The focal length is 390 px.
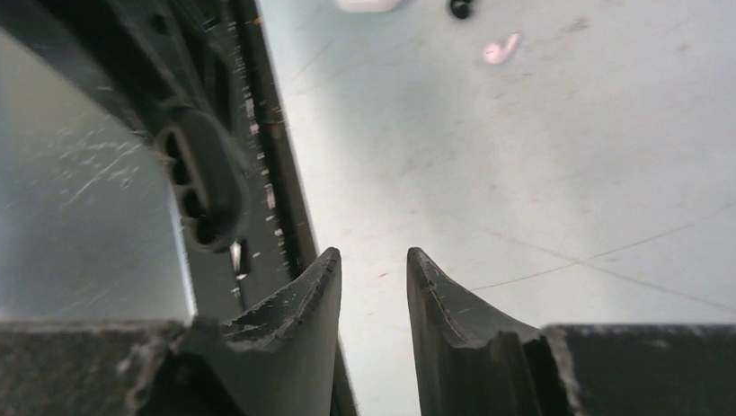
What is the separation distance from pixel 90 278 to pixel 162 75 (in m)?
0.396

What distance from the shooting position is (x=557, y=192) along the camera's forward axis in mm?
292

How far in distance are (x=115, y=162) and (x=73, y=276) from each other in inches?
6.03

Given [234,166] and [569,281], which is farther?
[569,281]

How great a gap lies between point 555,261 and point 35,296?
24.36 inches

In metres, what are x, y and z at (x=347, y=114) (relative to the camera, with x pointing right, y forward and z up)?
(-0.019, 0.363, 0.087)

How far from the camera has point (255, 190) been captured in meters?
0.391

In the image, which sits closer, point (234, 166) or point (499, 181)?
point (234, 166)

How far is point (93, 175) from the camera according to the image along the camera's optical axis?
0.482 metres

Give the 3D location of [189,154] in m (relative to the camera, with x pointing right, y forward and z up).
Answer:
(-0.080, 0.173, 0.024)

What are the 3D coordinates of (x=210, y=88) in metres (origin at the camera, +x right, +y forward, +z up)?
(-0.086, 0.211, 0.065)

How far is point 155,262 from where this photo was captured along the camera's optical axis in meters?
0.432

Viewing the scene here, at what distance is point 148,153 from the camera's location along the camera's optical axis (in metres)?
0.448

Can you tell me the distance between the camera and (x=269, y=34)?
1.325ft

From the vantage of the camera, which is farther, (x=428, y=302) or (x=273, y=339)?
(x=428, y=302)

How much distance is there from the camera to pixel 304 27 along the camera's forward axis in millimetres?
388

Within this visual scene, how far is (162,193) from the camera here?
17.15 inches

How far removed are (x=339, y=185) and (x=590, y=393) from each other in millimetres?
335

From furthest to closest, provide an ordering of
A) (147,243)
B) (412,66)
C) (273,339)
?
1. (147,243)
2. (412,66)
3. (273,339)

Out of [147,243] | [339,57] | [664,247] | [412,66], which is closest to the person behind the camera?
[664,247]

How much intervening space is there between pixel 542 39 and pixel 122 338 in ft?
1.135

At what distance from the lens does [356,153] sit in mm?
357

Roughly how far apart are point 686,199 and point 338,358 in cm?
29.8
